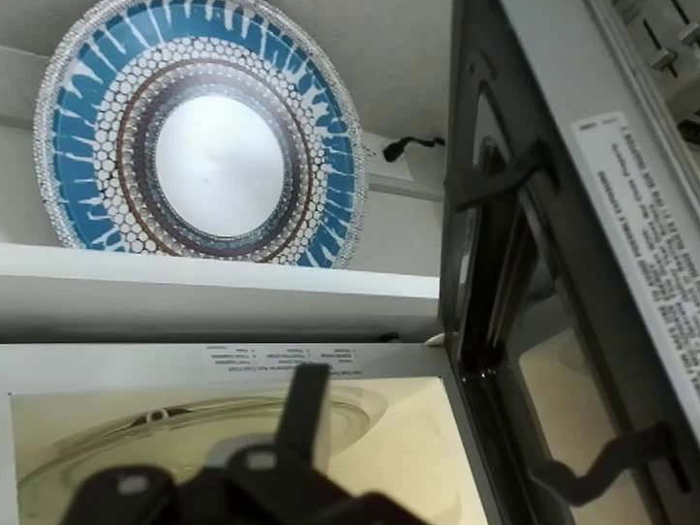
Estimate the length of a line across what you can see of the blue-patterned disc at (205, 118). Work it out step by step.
Physical size ≈ 41.0 cm
Edges: (37, 105), (359, 130)
Apparent size = √((359 − 37)² + (130 − 105)²) = 323 px
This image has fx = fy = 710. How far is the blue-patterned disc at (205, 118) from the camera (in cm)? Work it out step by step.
Distance from the camera = focal length × physical size / apparent size = 710 × 41.0 / 323 = 90.1 cm
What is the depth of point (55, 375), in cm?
38.6
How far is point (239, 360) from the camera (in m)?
0.474
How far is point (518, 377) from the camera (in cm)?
52.4
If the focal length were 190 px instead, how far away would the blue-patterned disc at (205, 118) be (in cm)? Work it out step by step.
Distance from the camera = focal length × physical size / apparent size = 190 × 41.0 / 323 = 24.1 cm
